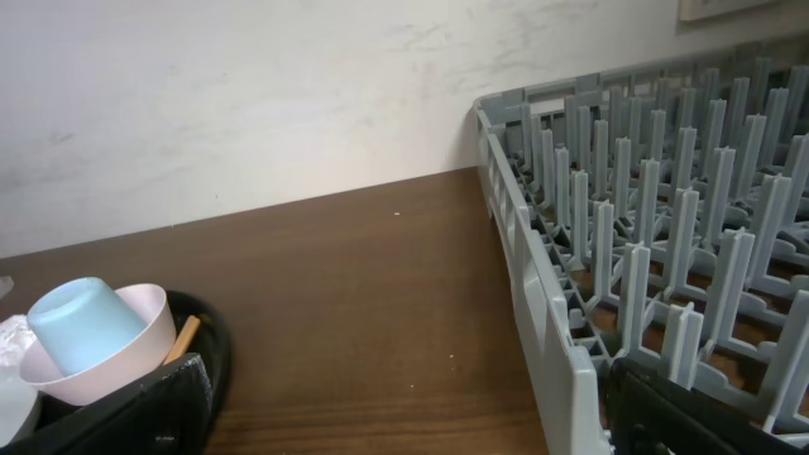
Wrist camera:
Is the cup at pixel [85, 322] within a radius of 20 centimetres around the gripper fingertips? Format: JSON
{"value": false}
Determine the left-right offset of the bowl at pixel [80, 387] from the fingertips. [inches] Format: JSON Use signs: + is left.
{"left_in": 9.8}
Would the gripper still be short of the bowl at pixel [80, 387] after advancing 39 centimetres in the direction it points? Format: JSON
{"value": false}
